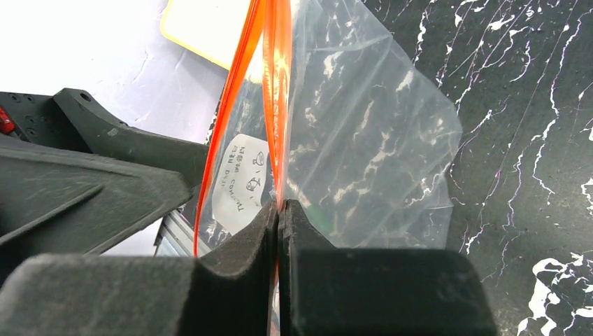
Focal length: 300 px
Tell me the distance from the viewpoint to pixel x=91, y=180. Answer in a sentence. Its depth is about 12.5 cm.
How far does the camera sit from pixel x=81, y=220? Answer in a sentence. It's about 12.5 cm away.
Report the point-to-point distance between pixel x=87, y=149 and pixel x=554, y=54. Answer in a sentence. It comes to 38.9 cm.
